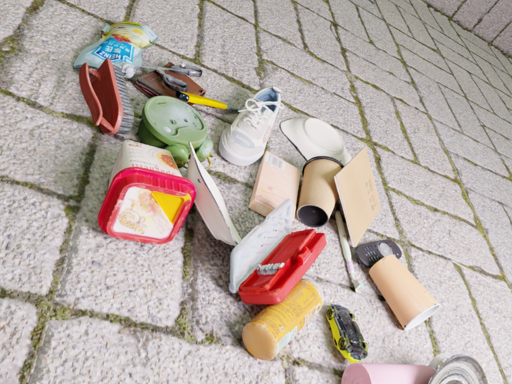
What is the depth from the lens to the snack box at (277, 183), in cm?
96.3
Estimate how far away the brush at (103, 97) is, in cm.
84.1
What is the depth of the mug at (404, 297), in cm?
92.6
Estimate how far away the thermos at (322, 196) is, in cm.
98.6
